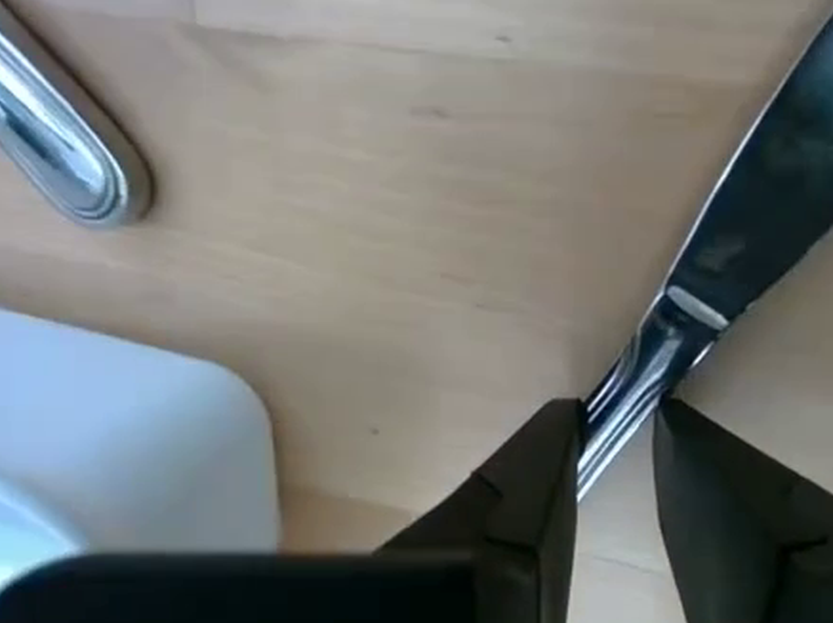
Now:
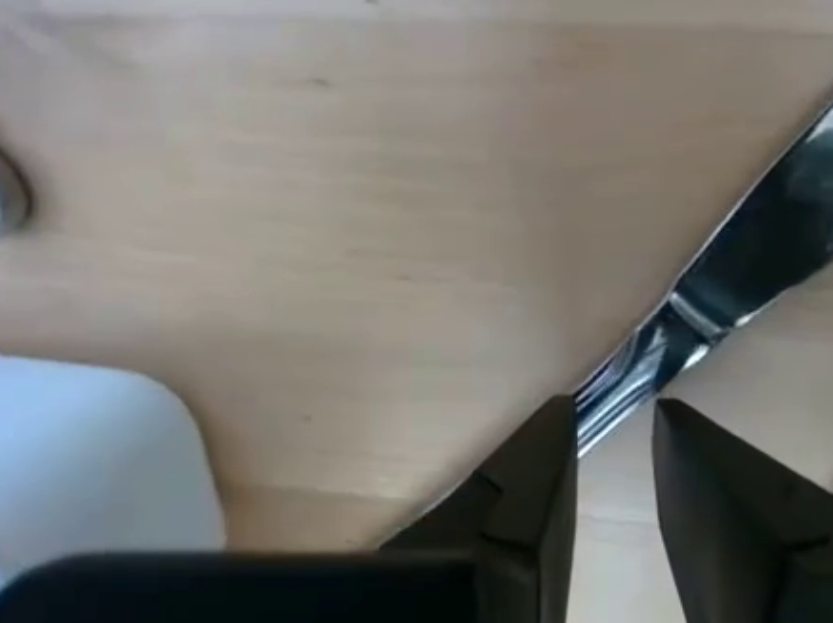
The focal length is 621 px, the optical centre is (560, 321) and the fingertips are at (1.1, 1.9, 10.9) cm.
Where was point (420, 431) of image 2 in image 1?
[463, 454]
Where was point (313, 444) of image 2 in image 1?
[372, 457]
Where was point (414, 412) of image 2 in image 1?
[459, 436]
